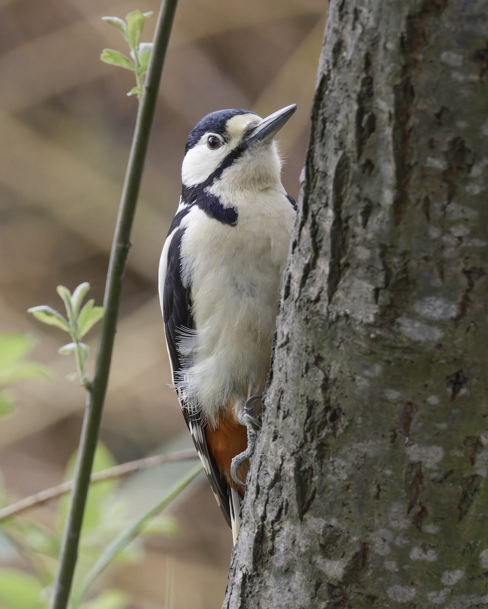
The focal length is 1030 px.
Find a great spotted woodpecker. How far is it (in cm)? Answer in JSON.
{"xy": [226, 286], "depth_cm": 52.5}
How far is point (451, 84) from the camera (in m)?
0.336
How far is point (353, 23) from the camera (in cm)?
34.2
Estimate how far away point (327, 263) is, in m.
0.363
